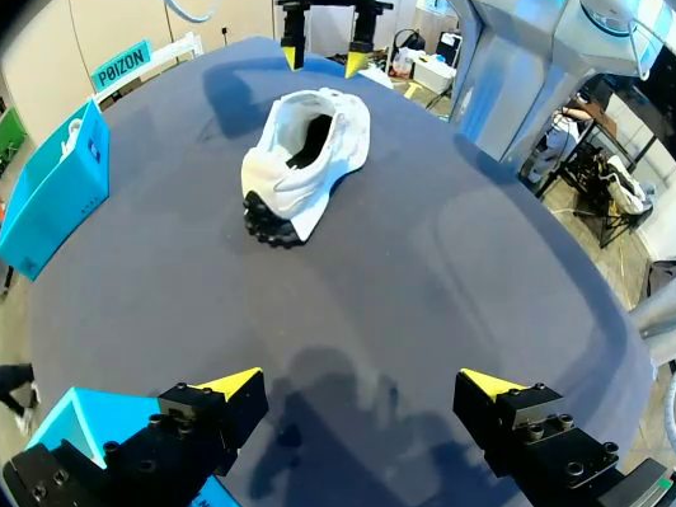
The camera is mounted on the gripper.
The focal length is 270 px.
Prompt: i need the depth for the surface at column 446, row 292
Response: 29.8 cm

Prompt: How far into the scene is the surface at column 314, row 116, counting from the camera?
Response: 33.4 cm

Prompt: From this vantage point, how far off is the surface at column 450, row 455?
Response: 20.6 cm

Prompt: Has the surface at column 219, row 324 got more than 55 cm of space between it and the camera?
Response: no

